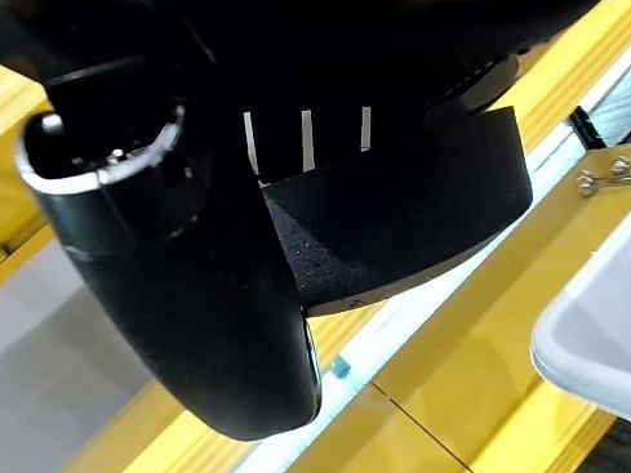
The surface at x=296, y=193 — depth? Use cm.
Approximately 7.9 cm.
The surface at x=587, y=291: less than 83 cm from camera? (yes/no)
Yes.
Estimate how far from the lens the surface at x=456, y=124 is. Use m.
It's about 0.083 m away.
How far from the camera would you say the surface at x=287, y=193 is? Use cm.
About 7.9 cm.
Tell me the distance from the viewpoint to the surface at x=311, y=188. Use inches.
It's about 3.1 in away.
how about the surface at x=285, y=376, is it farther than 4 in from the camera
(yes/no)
No.
